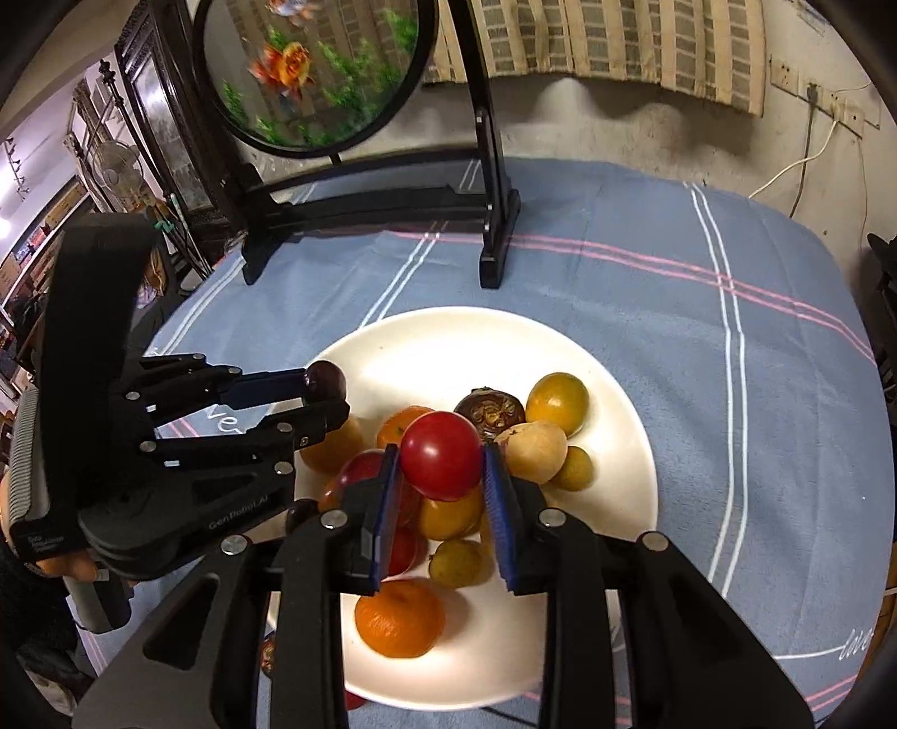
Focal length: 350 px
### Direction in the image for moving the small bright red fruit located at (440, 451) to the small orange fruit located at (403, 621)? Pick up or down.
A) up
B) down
B) down

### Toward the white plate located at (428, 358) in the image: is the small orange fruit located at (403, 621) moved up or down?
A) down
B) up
B) up

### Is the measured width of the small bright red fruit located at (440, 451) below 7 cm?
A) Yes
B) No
A) Yes

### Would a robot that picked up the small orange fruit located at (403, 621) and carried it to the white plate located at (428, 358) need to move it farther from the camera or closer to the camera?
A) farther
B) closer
A) farther

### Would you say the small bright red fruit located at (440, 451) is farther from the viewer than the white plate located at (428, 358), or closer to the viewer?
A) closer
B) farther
A) closer

